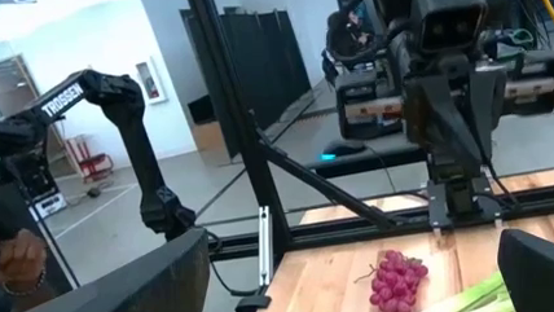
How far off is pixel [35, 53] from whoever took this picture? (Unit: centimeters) ~535.4 centimeters
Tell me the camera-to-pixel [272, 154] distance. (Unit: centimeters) ~79.8 centimeters
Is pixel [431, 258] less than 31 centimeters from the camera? no
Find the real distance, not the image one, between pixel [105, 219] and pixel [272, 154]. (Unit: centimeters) ~395.3 centimeters
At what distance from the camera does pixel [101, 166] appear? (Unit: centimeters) ~553.2 centimeters
